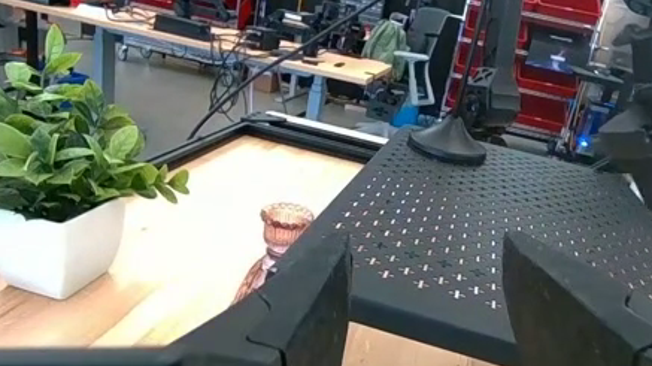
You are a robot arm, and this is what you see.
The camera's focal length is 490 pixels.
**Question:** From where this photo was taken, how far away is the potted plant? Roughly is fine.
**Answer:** 29cm

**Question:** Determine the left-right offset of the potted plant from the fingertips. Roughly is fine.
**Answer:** 22cm to the left

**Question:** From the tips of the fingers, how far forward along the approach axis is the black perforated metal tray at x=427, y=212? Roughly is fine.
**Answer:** 17cm

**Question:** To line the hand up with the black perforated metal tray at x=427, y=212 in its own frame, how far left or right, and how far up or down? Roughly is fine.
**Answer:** 1cm to the right, then 7cm down

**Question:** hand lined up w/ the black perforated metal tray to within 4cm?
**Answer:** nope

